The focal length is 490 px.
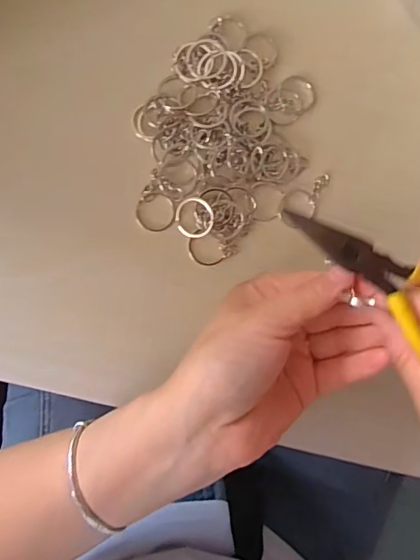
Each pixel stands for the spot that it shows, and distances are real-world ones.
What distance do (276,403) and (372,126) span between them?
18.2cm

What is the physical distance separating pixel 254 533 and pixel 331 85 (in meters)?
0.356

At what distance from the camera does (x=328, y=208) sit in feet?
1.013

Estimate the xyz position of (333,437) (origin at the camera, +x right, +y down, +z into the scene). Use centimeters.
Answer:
(7.8, 9.7, 32.9)

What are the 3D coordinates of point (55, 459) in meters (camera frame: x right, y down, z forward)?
(-0.085, 0.096, 0.280)

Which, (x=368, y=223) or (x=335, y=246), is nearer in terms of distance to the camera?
(x=335, y=246)

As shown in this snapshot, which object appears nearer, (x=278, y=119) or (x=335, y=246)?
(x=335, y=246)

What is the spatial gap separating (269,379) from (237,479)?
245 mm

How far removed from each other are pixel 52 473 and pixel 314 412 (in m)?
0.163

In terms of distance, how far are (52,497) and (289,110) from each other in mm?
259

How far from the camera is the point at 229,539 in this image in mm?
422

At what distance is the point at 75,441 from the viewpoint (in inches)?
11.13

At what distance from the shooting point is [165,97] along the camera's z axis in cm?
28.9

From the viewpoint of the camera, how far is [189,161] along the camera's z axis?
0.977 feet

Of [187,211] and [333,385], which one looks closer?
[333,385]

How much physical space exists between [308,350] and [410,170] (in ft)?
0.443

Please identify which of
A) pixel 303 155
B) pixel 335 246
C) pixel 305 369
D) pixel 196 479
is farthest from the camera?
pixel 303 155

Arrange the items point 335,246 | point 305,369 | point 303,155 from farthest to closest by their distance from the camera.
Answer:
point 303,155 → point 305,369 → point 335,246

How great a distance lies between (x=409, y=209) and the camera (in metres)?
0.313

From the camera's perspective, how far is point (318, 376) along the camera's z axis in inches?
10.86

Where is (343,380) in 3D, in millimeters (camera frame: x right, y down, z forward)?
(70, 51, 270)

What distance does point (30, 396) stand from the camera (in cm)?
53.5

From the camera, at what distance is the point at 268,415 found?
253 mm
